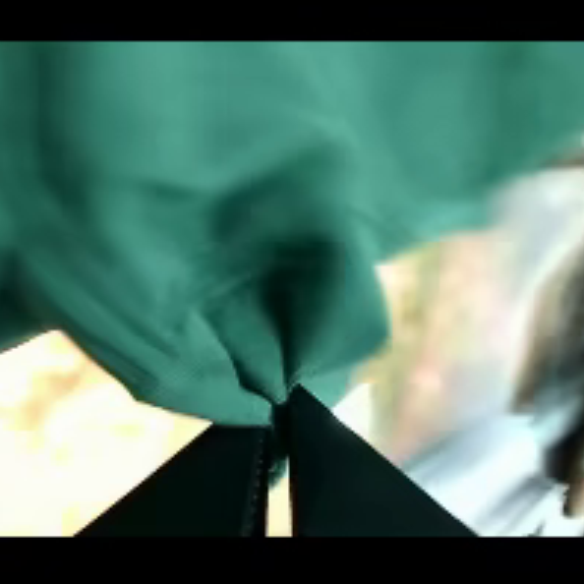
I need to know if pixel (x=544, y=405) is closer than 20 inches to the camera. True or false?
False
For this image, determine the depth of pixel (x=488, y=449).
Approximately 24.4 inches
How far back from the lens is pixel (x=561, y=379)?
Approximately 28.7 inches
Note to self: check how much farther pixel (x=570, y=485) is from the camera than pixel (x=496, y=423).
Approximately 7.2 inches
distance camera pixel (x=458, y=408)
Approximately 22.3 inches
From the camera, how far is pixel (x=464, y=473)?
Approximately 23.1 inches
